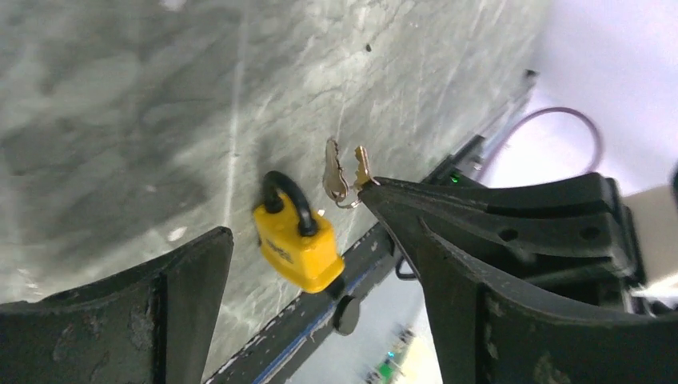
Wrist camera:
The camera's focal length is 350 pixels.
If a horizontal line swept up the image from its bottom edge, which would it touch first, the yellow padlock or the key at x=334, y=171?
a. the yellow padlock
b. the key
a
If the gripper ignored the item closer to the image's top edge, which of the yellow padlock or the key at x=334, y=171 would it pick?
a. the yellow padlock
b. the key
a
